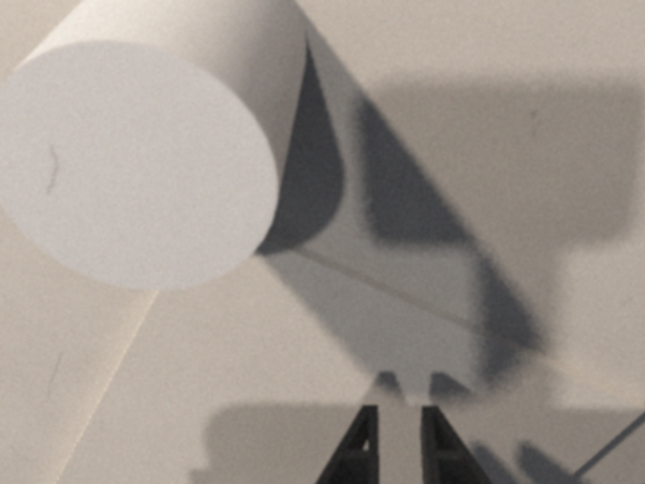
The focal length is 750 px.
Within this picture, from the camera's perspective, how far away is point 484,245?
138mm

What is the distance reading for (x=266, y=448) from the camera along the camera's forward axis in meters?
0.172

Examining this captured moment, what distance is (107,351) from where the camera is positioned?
160 millimetres

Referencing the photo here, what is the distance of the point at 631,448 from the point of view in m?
0.169

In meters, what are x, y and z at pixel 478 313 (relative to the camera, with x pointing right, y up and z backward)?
(0.031, -0.014, -0.148)

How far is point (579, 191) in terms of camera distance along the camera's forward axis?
13.0 cm

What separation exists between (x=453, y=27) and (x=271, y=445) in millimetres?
102

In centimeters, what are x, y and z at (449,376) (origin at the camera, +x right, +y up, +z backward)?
(2.6, -2.8, -15.5)

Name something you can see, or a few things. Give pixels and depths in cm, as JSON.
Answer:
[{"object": "cylinder", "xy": [154, 119], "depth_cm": 8.2}, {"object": "tile", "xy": [285, 395], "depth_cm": 16.1}]

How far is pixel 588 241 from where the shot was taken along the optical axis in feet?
0.447

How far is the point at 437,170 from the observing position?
13.0 cm

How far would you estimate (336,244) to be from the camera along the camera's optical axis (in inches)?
5.52
